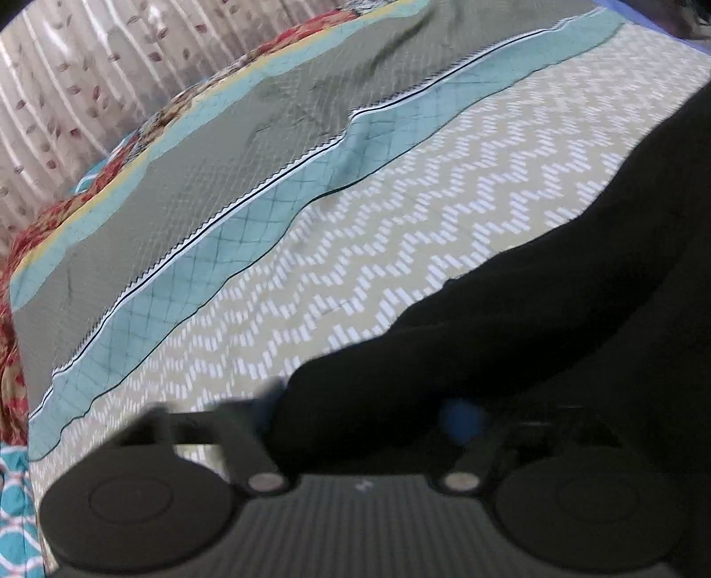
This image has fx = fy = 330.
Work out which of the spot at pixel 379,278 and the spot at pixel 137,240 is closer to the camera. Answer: The spot at pixel 379,278 sits closer.
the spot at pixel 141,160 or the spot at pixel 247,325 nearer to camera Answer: The spot at pixel 247,325 is in front.
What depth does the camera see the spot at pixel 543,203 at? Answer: About 205 millimetres.
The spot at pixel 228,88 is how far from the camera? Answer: The camera is 451 millimetres from the spot at pixel 228,88.
